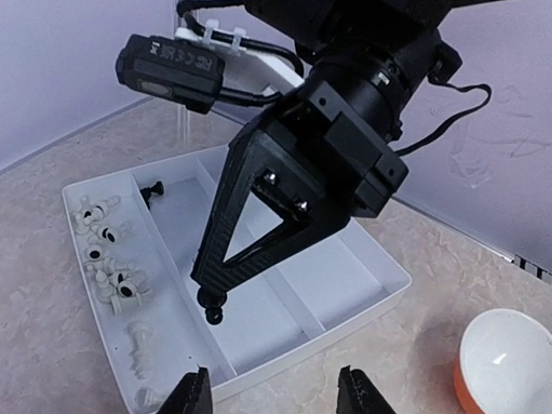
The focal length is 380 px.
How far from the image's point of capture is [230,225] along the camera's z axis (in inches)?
7.29

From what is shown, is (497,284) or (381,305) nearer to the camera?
(381,305)

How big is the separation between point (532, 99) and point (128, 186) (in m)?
0.494

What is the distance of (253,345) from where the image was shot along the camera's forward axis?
30.8cm

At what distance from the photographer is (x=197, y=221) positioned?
40.6cm

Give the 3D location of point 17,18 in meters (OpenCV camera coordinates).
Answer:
(-0.330, -0.239, 0.368)

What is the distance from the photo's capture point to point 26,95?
43.9 cm

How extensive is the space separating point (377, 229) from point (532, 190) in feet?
0.762

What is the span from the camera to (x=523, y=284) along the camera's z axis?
1.291 ft

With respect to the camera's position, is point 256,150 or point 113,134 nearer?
point 256,150

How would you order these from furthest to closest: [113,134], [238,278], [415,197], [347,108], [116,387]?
[415,197] > [113,134] > [116,387] > [238,278] > [347,108]

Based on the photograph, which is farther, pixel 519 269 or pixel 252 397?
pixel 519 269

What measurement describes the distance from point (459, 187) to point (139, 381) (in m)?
0.467

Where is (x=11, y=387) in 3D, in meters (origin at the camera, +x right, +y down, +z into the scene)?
(-0.216, 0.150, 0.237)

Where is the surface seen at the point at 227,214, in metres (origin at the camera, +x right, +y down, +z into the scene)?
(-0.023, 0.004, 0.183)

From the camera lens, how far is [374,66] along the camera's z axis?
194mm

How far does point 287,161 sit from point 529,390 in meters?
0.305

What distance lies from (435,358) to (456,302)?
0.078 metres

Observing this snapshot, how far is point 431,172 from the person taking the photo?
517mm

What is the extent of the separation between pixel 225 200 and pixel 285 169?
0.033 m

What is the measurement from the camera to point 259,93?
195mm

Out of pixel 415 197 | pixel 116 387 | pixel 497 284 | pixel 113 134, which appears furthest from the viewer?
pixel 415 197

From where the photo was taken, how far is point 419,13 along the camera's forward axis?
0.166 m
